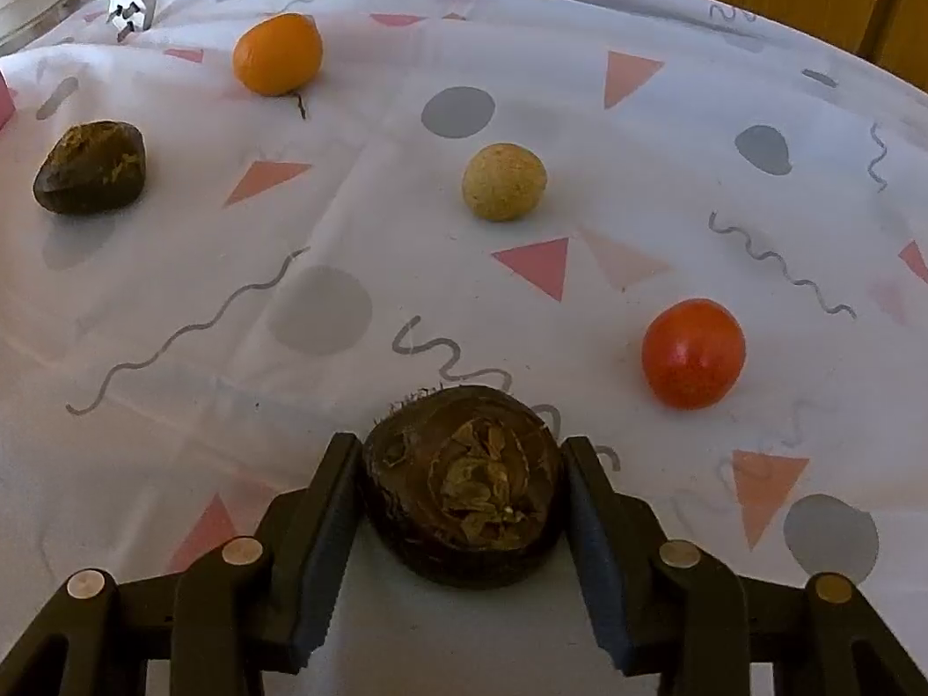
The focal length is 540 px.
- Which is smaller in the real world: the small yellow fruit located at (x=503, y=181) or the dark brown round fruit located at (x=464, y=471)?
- the small yellow fruit
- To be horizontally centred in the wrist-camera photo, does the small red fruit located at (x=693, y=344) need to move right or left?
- left
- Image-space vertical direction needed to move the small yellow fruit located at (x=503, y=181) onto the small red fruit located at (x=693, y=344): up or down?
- down
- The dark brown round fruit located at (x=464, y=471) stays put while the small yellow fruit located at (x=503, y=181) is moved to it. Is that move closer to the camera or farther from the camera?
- closer
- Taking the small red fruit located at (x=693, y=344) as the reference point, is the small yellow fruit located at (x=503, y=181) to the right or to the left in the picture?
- left
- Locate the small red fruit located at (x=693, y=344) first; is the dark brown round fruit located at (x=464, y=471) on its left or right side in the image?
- left
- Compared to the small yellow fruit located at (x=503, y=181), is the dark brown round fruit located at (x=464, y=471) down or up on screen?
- down
